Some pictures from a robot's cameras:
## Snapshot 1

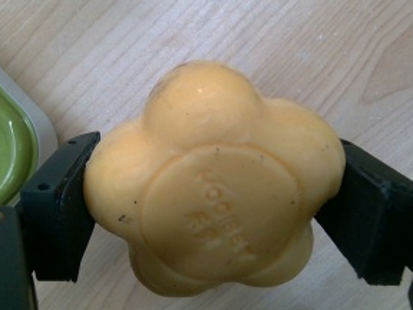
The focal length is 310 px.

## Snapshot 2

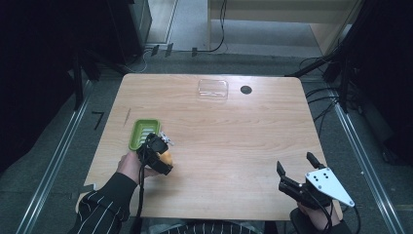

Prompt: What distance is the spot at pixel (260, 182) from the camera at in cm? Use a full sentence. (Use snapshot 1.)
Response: From where the picture was taken, the spot at pixel (260, 182) is about 6.7 centimetres away.

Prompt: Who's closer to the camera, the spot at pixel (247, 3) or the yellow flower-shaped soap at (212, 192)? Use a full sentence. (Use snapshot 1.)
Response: Of the spot at pixel (247, 3) and the yellow flower-shaped soap at (212, 192), the shallower in depth is the yellow flower-shaped soap at (212, 192).

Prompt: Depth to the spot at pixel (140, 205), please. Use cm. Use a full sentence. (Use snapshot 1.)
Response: Looking through the camera, the spot at pixel (140, 205) is about 6.7 centimetres away.

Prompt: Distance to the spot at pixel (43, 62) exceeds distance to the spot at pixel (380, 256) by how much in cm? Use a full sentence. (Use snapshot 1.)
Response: The spot at pixel (43, 62) sits deeper in the scene than the spot at pixel (380, 256), by 6.0 centimetres.

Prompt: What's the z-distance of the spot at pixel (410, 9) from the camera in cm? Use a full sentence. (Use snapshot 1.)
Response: The distance between the lens and the spot at pixel (410, 9) is 14.1 centimetres.

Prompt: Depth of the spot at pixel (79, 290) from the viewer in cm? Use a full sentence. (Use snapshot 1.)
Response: The spot at pixel (79, 290) lies at roughly 14.3 centimetres from the camera.

